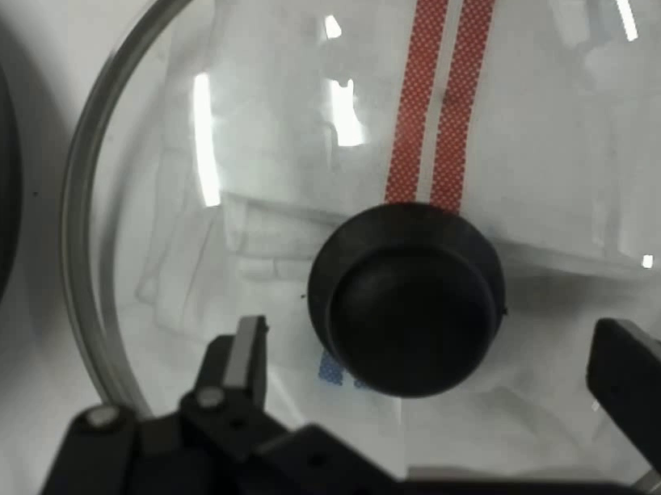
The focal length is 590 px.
(1) I'd like to know the width of the black knob. Tell me briefly.
Solution: Side to side, the width of the black knob is about 6.3 cm.
(2) Please report the distance between the lens and the black knob. Tell me briefly.
Solution: The camera sees the black knob at a depth of 18.4 cm.
